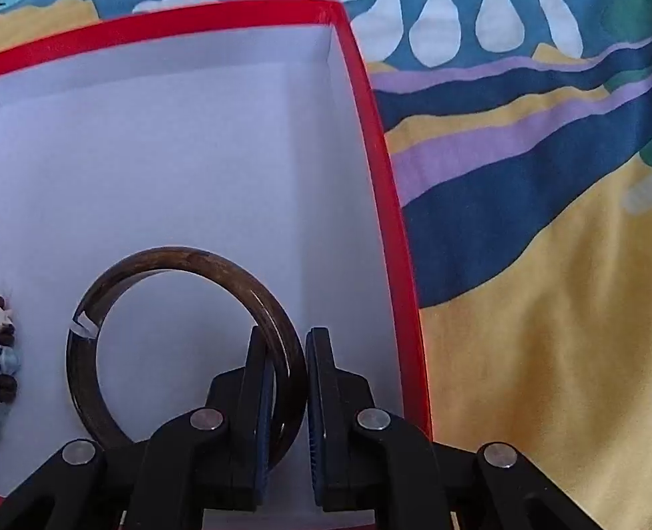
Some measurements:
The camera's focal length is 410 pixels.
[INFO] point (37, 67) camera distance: 16cm.
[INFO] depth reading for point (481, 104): 19cm.
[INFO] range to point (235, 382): 9cm.
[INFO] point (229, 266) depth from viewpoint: 11cm.
